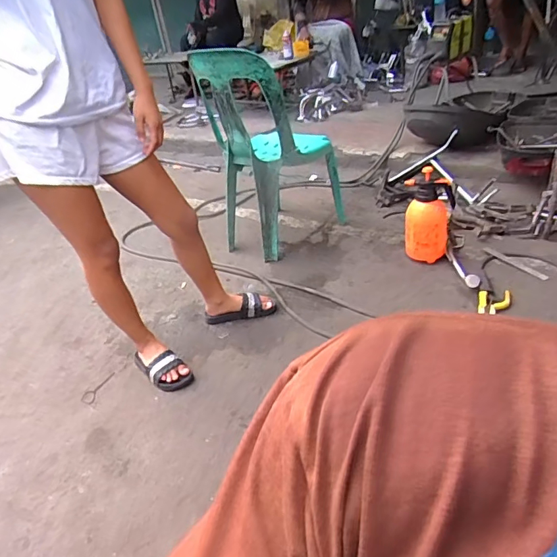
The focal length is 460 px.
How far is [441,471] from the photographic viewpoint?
0.542ft

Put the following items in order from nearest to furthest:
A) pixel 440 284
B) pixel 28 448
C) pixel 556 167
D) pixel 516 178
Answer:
pixel 28 448 < pixel 440 284 < pixel 556 167 < pixel 516 178

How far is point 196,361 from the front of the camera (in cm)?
132.9

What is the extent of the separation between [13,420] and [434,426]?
4.448 ft

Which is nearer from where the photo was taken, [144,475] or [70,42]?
[70,42]

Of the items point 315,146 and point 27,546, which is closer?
point 27,546

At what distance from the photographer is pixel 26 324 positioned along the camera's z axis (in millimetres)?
1636

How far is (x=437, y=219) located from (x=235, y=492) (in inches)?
58.99

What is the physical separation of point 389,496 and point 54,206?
0.969 metres

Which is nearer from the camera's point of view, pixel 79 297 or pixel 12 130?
pixel 12 130

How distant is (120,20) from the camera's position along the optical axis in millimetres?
954

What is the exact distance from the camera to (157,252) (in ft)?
6.715

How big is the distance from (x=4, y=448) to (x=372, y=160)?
2.179m

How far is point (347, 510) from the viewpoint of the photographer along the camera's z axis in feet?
0.587

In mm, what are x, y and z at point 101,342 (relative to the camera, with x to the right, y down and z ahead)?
(-574, 208, 1483)

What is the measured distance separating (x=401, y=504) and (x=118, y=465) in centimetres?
104.2

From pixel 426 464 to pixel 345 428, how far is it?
35mm

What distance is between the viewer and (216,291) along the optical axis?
1.451m

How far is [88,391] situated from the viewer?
129.4 cm

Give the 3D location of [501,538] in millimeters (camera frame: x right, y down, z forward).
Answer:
(78, 90, 160)

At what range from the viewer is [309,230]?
201.9cm

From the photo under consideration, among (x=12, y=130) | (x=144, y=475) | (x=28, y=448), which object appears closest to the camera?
(x=12, y=130)

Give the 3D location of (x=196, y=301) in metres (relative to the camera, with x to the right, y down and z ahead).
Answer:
(-0.290, 0.083, 1.622)
